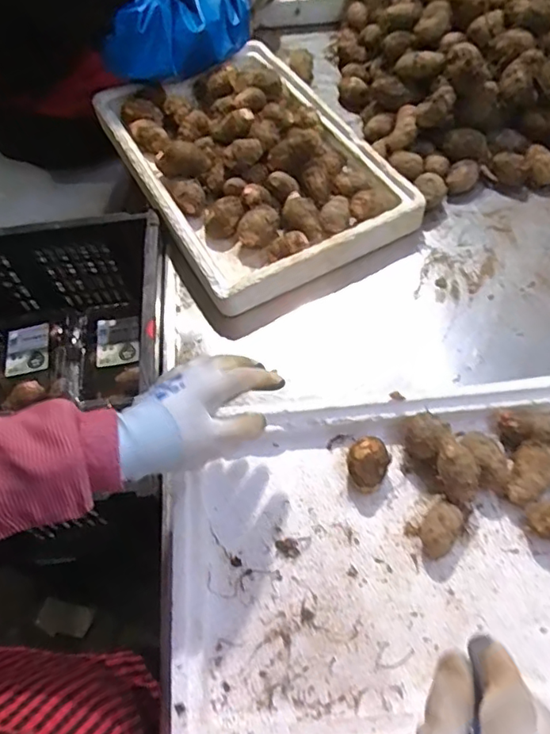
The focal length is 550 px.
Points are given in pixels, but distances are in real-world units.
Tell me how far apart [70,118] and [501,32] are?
2.697 feet

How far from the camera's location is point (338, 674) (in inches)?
18.10

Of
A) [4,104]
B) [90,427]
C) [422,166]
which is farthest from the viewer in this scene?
[4,104]

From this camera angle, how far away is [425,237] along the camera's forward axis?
72.2cm

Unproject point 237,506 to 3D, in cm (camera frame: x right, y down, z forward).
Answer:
(-3.7, 13.5, 53.7)

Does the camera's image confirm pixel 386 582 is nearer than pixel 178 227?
Yes

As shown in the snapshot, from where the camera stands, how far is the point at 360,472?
1.682ft

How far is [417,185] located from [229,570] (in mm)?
524

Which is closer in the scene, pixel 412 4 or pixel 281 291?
pixel 281 291

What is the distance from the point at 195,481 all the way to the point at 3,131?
3.330 ft

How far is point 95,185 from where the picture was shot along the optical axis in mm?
1130

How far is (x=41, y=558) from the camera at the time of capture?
27.21 inches

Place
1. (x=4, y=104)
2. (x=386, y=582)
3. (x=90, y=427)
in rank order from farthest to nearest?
(x=4, y=104) → (x=386, y=582) → (x=90, y=427)

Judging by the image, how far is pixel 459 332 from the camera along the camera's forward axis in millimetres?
651

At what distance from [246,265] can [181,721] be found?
492 mm

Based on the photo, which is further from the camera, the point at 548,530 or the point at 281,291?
the point at 281,291

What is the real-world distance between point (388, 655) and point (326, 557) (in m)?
0.094

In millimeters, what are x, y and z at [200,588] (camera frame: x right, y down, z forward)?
(-66, 197, 491)

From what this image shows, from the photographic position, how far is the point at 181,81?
87.1 cm

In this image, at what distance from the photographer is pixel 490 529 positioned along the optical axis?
51.0 centimetres

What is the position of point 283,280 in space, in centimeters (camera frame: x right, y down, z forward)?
(1.0, -10.5, 66.9)

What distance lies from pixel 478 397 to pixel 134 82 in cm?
68.0

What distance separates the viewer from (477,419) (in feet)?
1.840
